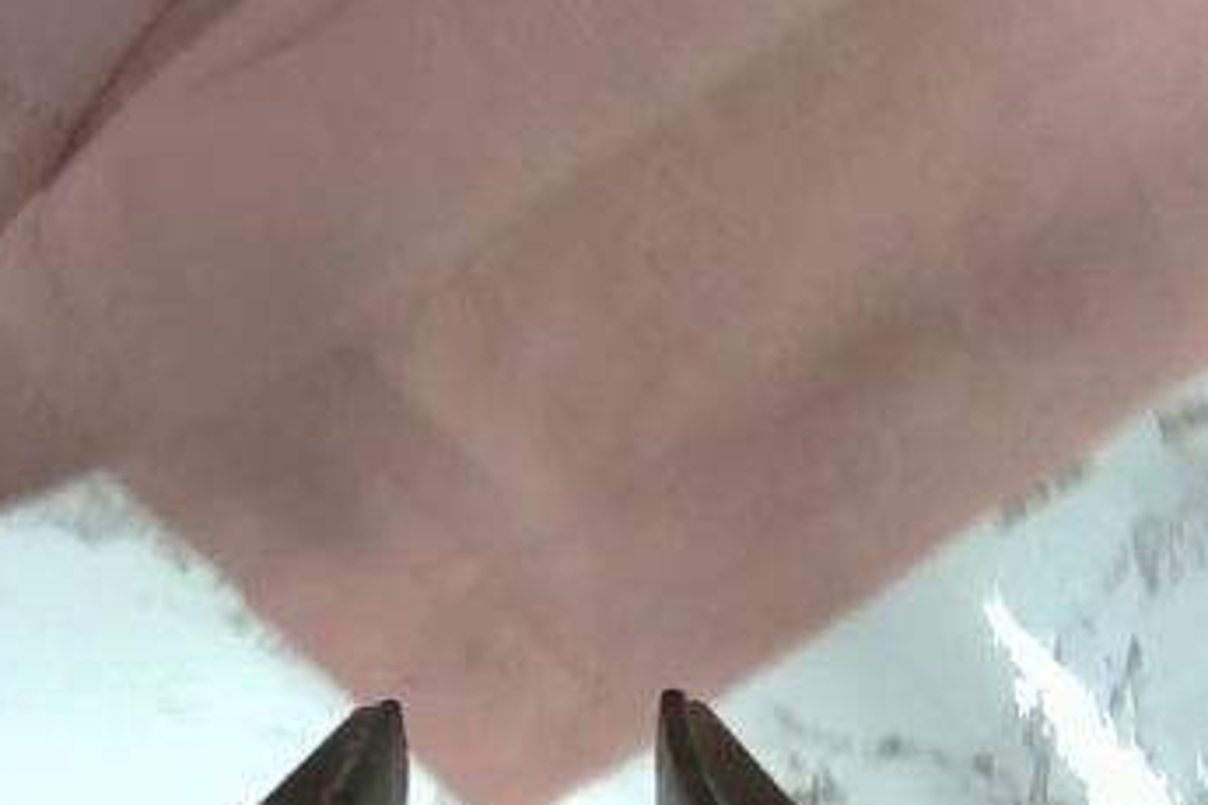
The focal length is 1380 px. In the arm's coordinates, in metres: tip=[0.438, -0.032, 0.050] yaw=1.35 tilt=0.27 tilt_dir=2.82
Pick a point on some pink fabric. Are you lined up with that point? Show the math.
Pink fabric: pixel (400, 8)
Spot straight below the gripper: (520, 535)
Error right in the image ~ -0.010 m
Error up in the image ~ 0.073 m
Image right, in the arm's axes = (cos(yaw), sin(yaw)) = (cos(1.35), sin(1.35)) = (0.219, 0.976)
Image up, in the arm's axes = (-sin(yaw), cos(yaw)) = (-0.976, 0.219)
Move = error right * image right + error up * image up = -0.010 * (0.219, 0.976) + 0.073 * (-0.976, 0.219) = (-0.073, 0.006) m
New position = tip + move = (0.438, -0.032) + (-0.073, 0.006) = (0.365, -0.026) m
Length of the move = sqrt((-0.073)**2 + 0.006**2) = 0.073 m
Lined up (within 0.02 m)? 0.073 >= 0.02, so no
